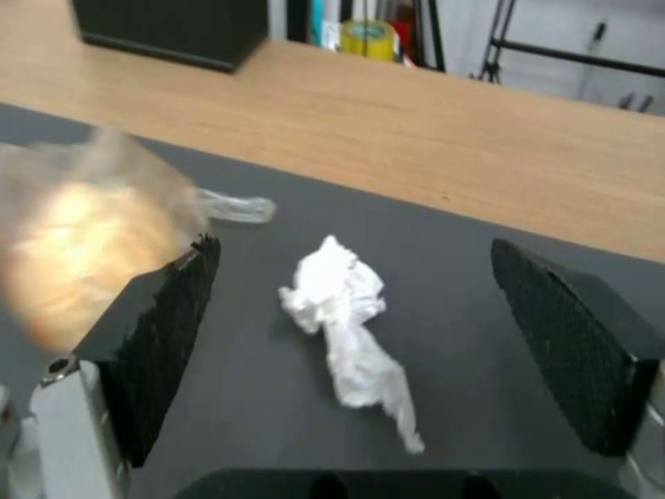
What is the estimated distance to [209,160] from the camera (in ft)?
0.924

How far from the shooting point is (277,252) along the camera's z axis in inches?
8.89

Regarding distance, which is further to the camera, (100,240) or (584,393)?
(100,240)

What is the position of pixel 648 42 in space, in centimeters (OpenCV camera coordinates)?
(201.9, -99.3, 216.9)

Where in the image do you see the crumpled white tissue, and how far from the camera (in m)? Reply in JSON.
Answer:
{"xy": [346, 326], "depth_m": 0.167}

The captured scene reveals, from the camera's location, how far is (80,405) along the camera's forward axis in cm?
6.3

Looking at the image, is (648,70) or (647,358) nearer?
(647,358)

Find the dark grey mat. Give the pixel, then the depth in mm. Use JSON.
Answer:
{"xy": [485, 388], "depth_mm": 184}

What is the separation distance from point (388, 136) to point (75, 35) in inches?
17.11

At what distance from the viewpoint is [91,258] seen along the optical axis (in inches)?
6.15

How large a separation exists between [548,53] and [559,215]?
249.3 cm

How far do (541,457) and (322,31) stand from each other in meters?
0.684

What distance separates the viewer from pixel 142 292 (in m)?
0.088

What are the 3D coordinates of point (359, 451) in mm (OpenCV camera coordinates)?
(12, 72, 158)

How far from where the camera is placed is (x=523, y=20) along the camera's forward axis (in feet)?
7.399

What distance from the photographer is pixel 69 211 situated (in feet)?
0.520

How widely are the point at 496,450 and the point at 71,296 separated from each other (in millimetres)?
209

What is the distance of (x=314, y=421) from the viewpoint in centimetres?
16.4

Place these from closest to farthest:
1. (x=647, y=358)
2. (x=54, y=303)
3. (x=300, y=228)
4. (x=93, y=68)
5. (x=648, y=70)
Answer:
(x=647, y=358) < (x=54, y=303) < (x=300, y=228) < (x=93, y=68) < (x=648, y=70)
